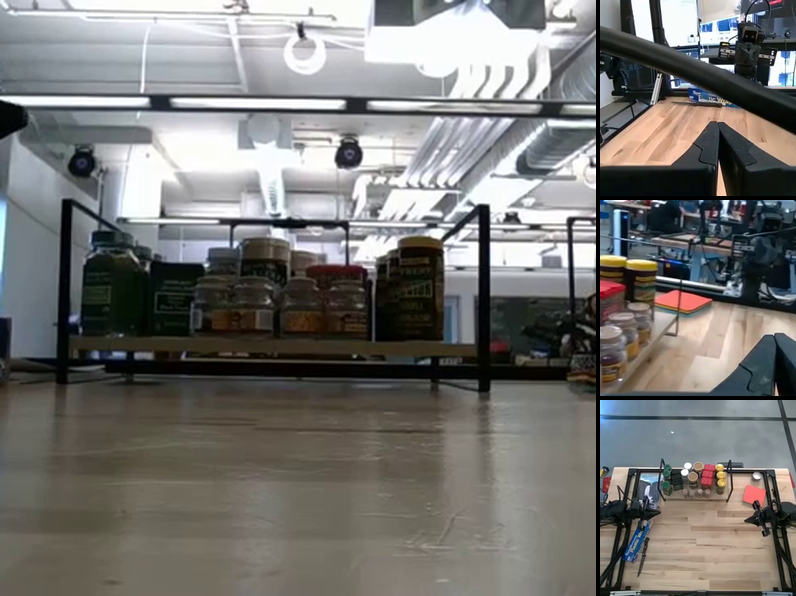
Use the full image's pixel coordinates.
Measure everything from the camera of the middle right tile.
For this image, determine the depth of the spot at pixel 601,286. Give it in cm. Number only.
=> 38.7
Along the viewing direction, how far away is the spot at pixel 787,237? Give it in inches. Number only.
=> 22.2
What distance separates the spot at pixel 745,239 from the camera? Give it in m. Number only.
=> 0.572
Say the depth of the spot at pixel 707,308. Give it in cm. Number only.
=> 69.5
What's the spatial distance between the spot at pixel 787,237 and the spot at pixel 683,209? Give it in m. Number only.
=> 3.507
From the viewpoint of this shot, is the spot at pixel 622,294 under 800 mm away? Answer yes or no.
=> Yes
